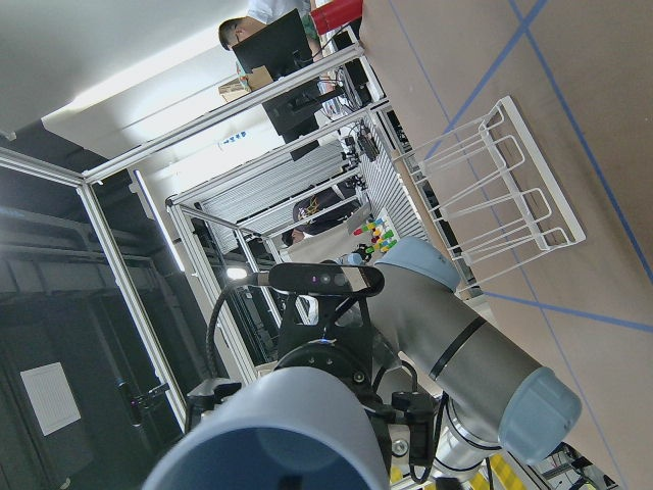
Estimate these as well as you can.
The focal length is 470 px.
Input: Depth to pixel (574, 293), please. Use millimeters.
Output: Roughly 753 millimeters.
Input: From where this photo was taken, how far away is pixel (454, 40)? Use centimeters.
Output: The camera is 75.6 centimeters from pixel (454, 40).
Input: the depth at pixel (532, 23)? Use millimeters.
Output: The camera is 538 millimeters from pixel (532, 23).
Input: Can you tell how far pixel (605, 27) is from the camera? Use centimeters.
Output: I'd say 43.2 centimeters.
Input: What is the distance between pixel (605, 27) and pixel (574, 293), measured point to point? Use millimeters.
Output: Straight line: 448 millimeters.
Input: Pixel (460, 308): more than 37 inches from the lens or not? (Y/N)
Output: N
